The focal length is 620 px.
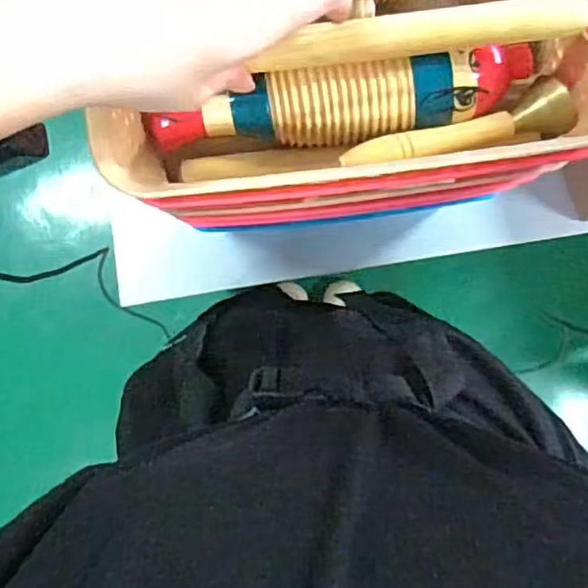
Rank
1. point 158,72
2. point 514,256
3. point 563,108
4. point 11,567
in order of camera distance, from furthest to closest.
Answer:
point 514,256
point 563,108
point 11,567
point 158,72

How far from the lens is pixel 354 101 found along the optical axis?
292 mm

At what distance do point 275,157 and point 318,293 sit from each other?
976 millimetres

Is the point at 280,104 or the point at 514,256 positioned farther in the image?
the point at 514,256

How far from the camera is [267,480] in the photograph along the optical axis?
0.324 m

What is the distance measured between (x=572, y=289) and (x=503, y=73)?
3.726ft

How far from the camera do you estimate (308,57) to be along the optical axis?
0.901 ft

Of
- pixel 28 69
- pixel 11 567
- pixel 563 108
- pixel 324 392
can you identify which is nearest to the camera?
pixel 28 69

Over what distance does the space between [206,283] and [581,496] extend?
0.321m

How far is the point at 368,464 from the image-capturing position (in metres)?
0.329

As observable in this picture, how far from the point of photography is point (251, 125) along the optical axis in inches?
12.14

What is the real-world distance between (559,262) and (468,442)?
1103 mm

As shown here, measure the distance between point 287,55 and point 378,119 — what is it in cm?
5.6

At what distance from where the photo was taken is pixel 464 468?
1.068ft

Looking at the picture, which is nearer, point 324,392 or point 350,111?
point 350,111

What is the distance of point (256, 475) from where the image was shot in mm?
323

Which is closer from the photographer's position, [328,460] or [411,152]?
[411,152]

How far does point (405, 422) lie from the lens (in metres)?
0.334

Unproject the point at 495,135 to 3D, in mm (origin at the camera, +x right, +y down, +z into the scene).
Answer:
(102, -81, 304)

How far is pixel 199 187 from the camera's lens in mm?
268

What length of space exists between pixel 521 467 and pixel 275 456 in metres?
0.119

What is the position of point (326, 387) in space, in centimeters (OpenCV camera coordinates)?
(1.7, 4.6, 34.3)

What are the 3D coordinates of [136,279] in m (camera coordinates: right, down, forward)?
(-0.133, -0.016, 0.532)
